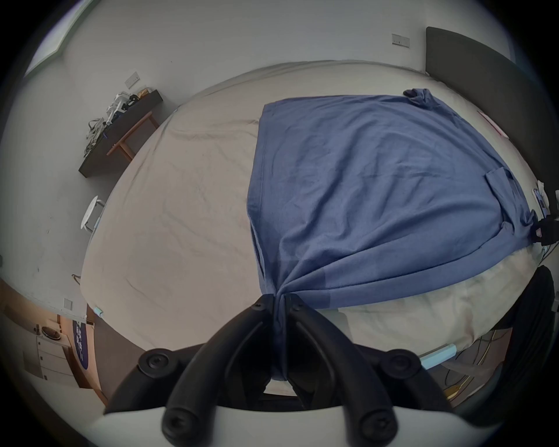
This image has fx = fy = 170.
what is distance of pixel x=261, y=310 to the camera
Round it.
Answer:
It's roughly 9cm from the lens.
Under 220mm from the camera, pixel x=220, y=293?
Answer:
Yes.
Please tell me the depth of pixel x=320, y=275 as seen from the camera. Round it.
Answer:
Somewhere near 14cm.
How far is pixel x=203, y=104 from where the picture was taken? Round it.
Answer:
That's 62cm.
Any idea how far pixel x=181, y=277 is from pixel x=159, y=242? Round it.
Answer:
The distance is about 9cm.
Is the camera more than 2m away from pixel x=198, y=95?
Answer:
No.
